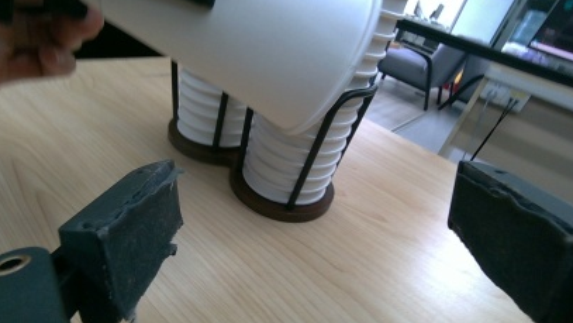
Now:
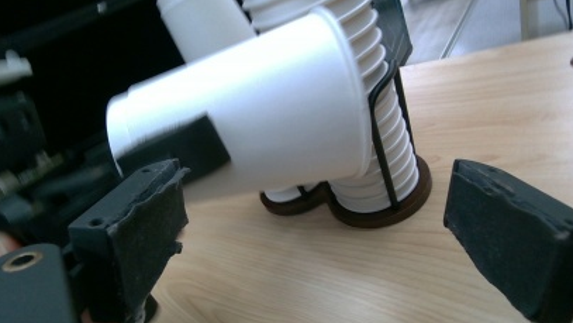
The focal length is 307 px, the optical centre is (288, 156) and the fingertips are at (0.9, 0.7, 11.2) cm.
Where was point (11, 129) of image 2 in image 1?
out of view
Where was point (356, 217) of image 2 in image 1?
[249, 194]
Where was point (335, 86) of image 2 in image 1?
[345, 36]
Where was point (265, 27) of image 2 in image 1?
out of view
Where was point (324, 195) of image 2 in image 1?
[233, 160]
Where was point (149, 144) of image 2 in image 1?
out of view
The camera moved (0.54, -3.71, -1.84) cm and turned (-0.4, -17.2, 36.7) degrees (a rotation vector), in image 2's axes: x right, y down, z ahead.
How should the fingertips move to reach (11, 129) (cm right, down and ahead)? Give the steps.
Match in image 1: out of view, so can't triangulate
Estimated depth ≈ 15.6 cm
Right of the camera = (x - centre x) * depth / focal length = (11 - 288) * 15.6 / 307 = -14.1 cm
Down from the camera = (y - centre y) * depth / focal length = (129 - 156) * 15.6 / 307 = -1.4 cm
Offset = (right, down, depth) - fingertips = (-14.1, -1.4, 15.6) - (0.9, 0.7, 11.2) = (-15.0, -2.1, 4.4) cm
Between the fingers? no
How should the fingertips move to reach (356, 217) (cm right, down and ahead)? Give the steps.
Match in image 1: (249, 194)
Lens distortion: small
Corrected for the turn = (249, 194) rotated by (0.4, 17.2, -36.7) degrees = (366, 180)
Parallax in y = 180 - 217 = -37 px
Pixels from centre = 180 - 156 = 24 px
Depth = (focal length * move down - pixels from centre * move ahead) / parallax = (307 * (-3.71) - 24 * (-1.84)) / (-37) = (-1138.97 - (-44.16)) / (-37) = -1094.81 / (-37) = 29.6 cm
Right of the camera = (x - centre x) * depth / focal length = (356 - 288) * 29.6 / 307 = 6.6 cm
Down from the camera = (y - centre y) * depth / focal length = (217 - 156) * 29.6 / 307 = 5.9 cm
Offset = (right, down, depth) - fingertips = (6.6, 5.9, 29.6) - (0.9, 0.7, 11.2) = (5.7, 5.2, 18.4) cm
Between the fingers? no
